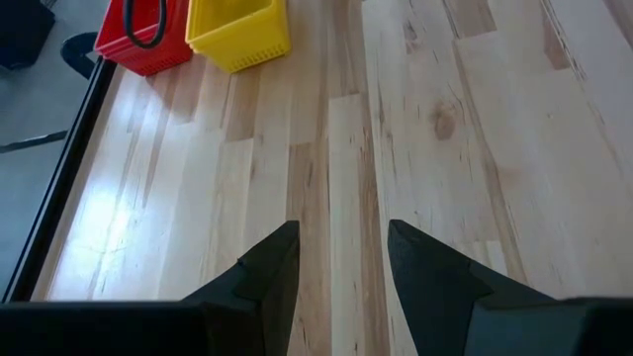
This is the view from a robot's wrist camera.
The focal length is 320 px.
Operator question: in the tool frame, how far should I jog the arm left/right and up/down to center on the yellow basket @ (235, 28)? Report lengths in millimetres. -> Move 106 millimetres to the left and 96 millimetres up.
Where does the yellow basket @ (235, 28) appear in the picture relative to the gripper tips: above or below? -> The yellow basket @ (235, 28) appears above the gripper tips in the picture.
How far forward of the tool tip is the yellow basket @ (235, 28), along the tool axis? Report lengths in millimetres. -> About 306 millimetres, forward only.
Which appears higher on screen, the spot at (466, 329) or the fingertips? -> The fingertips are higher in the picture.
